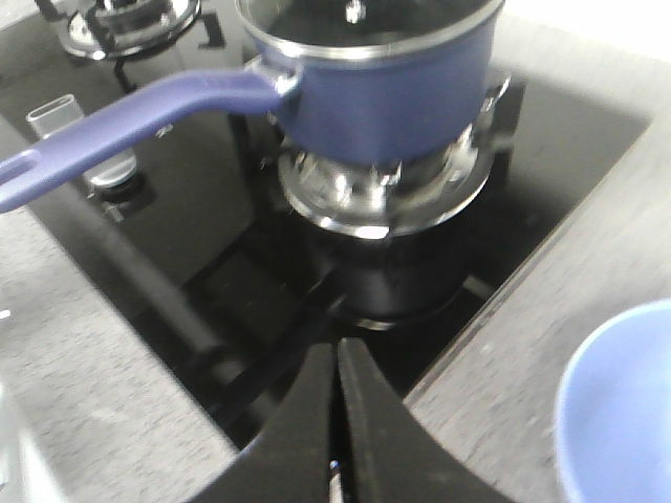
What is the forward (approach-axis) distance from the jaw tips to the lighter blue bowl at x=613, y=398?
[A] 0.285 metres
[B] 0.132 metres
[B] 0.132 metres
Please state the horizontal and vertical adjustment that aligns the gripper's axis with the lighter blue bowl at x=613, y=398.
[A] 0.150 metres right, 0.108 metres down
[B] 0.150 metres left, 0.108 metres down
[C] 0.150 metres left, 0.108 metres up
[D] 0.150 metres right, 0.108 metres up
[A] 0.150 metres right, 0.108 metres down
